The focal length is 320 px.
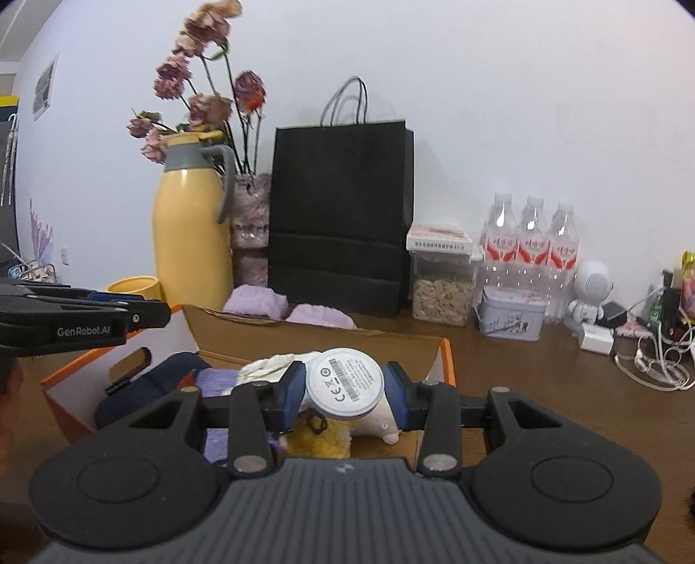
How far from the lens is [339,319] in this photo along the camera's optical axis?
402mm

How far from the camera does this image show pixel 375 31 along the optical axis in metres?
0.507

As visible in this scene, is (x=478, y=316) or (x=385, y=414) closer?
(x=385, y=414)

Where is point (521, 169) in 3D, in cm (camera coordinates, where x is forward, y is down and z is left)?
(50.7, -22.3, -32.3)

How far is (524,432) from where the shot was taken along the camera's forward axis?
6.1cm

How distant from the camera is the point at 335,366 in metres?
0.151

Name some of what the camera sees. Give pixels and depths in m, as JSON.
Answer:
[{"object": "open orange-rimmed cardboard box", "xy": [448, 360], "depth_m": 0.269}, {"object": "white round disc", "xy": [344, 384], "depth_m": 0.143}, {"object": "dark blue pouch", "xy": [143, 391], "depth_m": 0.250}, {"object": "purple cloth", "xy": [217, 378], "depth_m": 0.284}, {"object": "plush toy", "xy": [374, 425], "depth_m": 0.256}]

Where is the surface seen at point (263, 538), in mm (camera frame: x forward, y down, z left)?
(36, 37, 12)

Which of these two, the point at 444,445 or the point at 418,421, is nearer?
the point at 444,445

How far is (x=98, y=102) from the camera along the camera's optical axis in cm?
82.4

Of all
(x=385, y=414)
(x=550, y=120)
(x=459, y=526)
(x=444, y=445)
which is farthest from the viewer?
(x=550, y=120)

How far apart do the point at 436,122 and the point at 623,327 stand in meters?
0.541

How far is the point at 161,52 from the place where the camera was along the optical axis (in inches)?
26.72

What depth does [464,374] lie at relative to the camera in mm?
379

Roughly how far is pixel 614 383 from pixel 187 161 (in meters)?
0.725

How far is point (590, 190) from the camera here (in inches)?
18.34

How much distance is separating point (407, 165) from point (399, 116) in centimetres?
14.9

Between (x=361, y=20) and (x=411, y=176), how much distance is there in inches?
15.14
